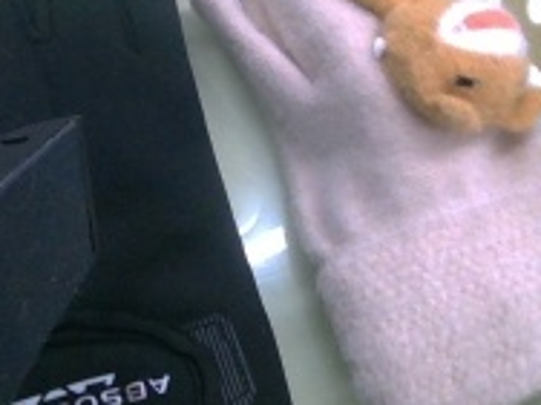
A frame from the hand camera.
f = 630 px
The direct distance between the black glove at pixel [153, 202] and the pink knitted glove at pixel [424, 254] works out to 7.4 centimetres.
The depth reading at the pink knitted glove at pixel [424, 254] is 16.1 centimetres.
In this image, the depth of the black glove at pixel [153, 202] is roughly 17.4 centimetres.
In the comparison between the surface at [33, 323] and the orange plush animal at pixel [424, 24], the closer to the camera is the surface at [33, 323].
